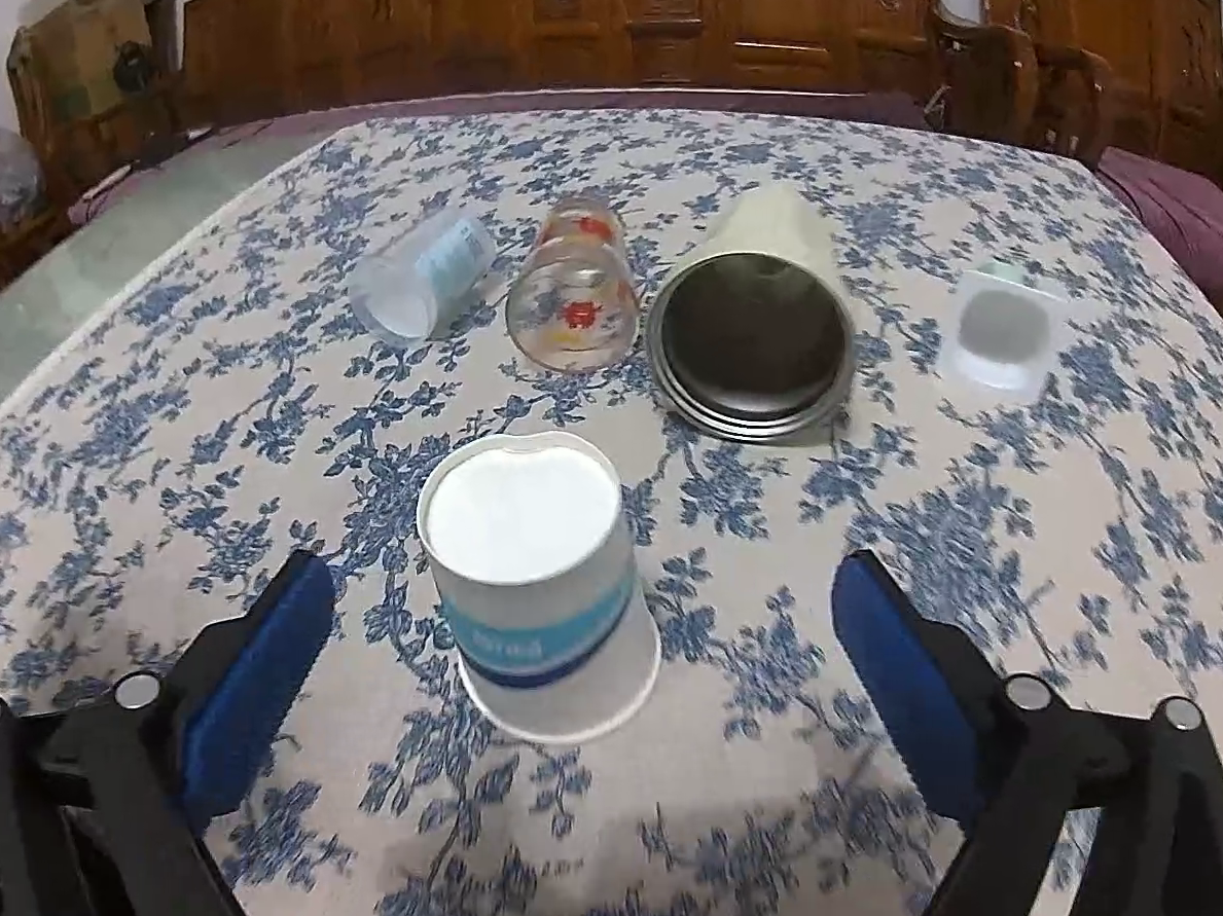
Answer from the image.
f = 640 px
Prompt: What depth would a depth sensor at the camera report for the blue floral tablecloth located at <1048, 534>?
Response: 21.5 cm

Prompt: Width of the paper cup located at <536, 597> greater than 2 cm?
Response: yes

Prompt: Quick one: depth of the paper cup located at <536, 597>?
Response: 14.2 cm

